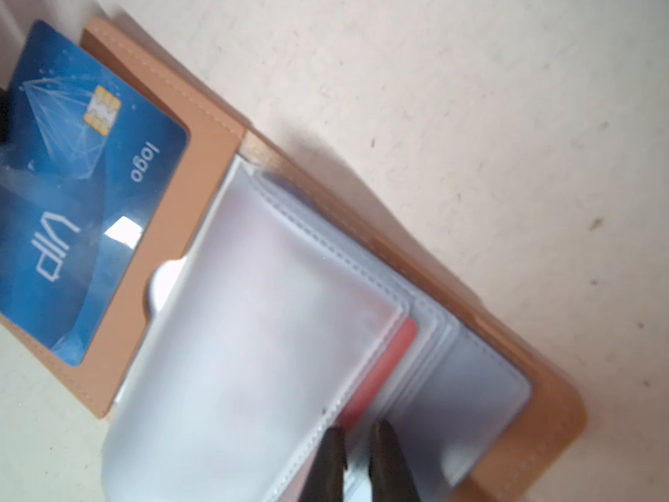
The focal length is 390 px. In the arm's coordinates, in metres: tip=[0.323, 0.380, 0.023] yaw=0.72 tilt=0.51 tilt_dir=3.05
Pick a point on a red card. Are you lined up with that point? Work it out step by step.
Red card: pixel (383, 376)
Spot straight below the gripper: (359, 436)
Error right in the picture ~ 0.006 m
Error up in the picture ~ 0.016 m
Picture right, in the arm's axes = (cos(yaw), sin(yaw)) = (cos(0.72), sin(0.72)) = (0.752, 0.659)
Picture up, in the arm's axes = (-sin(yaw), cos(yaw)) = (-0.659, 0.752)
Move = error right * picture right + error up * picture up = 0.006 * (0.752, 0.659) + 0.016 * (-0.659, 0.752) = (-0.006, 0.016) m
Target = tip + move = (0.323, 0.380) + (-0.006, 0.016) = (0.317, 0.396) m
Distance to move = sqrt((-0.006)**2 + 0.016**2) = 0.017 m
Lined up (within 0.02 m)? 0.017 < 0.02, so yes
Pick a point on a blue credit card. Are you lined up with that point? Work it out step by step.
Blue credit card: pixel (59, 193)
Spot straight below the gripper: (359, 436)
Error right in the picture ~ -0.092 m
Error up in the picture ~ 0.056 m
Picture right, in the arm's axes = (cos(yaw), sin(yaw)) = (cos(0.72), sin(0.72)) = (0.752, 0.659)
Picture up, in the arm's axes = (-sin(yaw), cos(yaw)) = (-0.659, 0.752)
Move = error right * picture right + error up * picture up = -0.092 * (0.752, 0.659) + 0.056 * (-0.659, 0.752) = (-0.106, -0.019) m
Target = tip + move = (0.323, 0.380) + (-0.106, -0.019) = (0.217, 0.361) m
Distance to move = sqrt((-0.106)**2 + (-0.019)**2) = 0.108 m
Lined up (within 0.02 m)? 0.108 >= 0.02, so no
